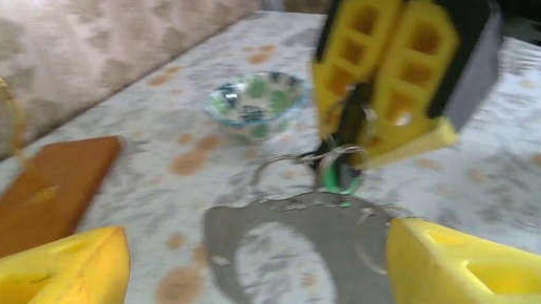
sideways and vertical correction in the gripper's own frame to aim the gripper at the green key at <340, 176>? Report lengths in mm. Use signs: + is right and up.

[31, -20]

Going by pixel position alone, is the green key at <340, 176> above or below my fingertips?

above

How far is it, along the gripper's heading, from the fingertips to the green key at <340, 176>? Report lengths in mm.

51

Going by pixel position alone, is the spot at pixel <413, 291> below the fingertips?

yes

